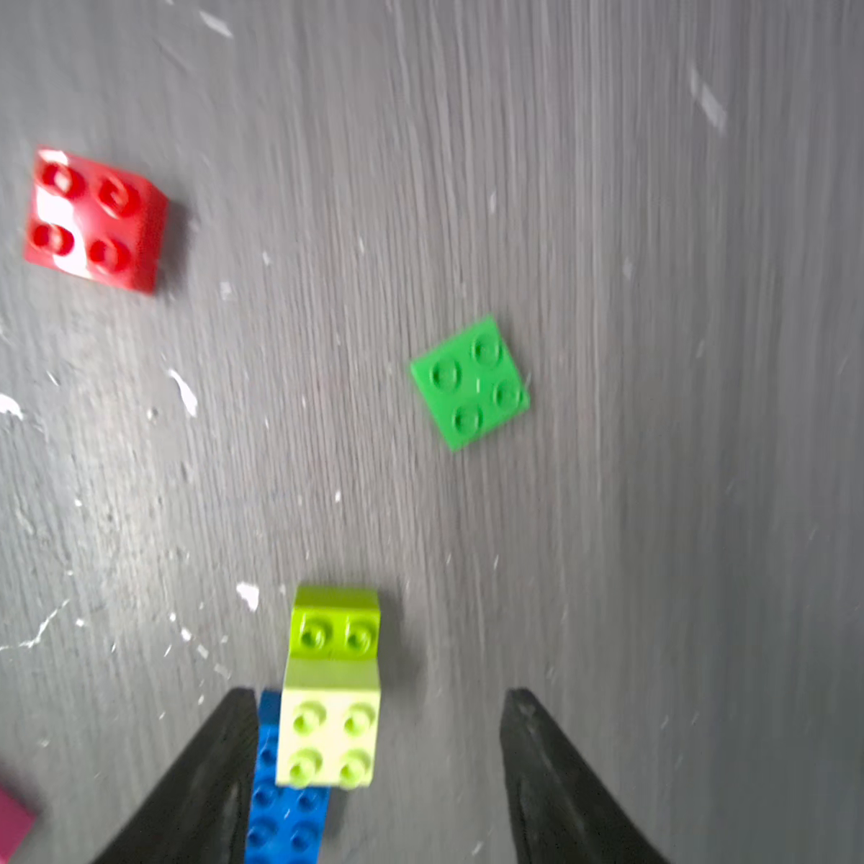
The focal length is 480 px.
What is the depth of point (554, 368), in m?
0.184
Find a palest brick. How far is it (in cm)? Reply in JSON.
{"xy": [327, 736], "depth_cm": 15.4}
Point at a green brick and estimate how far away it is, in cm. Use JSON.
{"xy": [467, 376], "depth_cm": 16.2}
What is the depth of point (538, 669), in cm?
20.2
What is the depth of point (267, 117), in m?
0.163
